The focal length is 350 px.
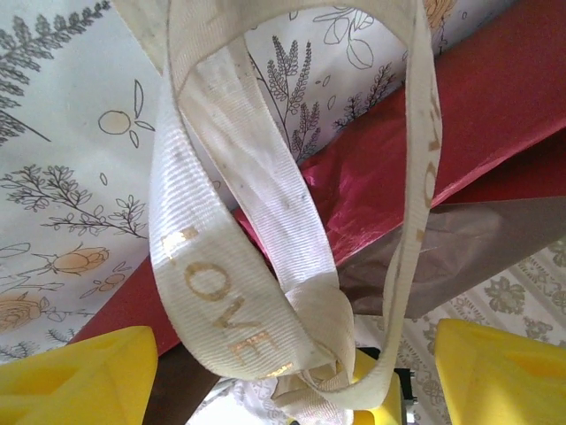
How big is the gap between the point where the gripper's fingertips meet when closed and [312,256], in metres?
0.03

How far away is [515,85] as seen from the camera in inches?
4.61

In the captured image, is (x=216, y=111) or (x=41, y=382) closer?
(x=41, y=382)

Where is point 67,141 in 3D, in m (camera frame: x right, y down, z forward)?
(-0.057, -0.019, 0.089)

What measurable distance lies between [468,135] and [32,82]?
0.413 ft

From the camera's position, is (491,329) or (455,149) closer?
(491,329)

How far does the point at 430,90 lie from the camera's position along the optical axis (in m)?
0.08

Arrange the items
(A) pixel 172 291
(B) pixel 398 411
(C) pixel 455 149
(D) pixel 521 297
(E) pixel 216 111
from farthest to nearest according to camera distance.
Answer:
(D) pixel 521 297 > (B) pixel 398 411 > (C) pixel 455 149 > (E) pixel 216 111 > (A) pixel 172 291

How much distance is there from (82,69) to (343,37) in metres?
0.08

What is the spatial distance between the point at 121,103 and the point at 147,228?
0.06 metres

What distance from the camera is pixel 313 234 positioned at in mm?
119

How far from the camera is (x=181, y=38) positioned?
69mm

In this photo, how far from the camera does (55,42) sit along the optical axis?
0.07 metres

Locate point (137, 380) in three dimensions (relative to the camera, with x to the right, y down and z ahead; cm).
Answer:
(-3.7, 4.2, 8.5)

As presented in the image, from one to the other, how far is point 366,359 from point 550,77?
13.3cm

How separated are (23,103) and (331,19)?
8.6cm

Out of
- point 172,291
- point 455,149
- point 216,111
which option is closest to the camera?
point 172,291

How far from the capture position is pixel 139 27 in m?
0.08

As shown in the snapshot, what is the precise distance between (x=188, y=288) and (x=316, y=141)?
10.5 cm

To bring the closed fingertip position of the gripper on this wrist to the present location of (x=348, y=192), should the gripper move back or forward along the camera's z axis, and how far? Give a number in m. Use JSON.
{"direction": "forward", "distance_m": 0.040}

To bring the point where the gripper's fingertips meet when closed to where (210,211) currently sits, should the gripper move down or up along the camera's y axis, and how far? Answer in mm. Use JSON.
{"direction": "up", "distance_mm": 35}

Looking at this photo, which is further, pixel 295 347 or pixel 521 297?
pixel 521 297

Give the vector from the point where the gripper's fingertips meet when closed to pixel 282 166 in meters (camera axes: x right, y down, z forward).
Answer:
(-0.003, -0.049, 0.017)

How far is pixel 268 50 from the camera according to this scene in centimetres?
10.1

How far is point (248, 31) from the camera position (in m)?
0.09

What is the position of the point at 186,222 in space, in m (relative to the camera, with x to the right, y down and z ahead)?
(-0.018, 0.002, 0.063)

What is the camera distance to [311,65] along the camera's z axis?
0.12 metres
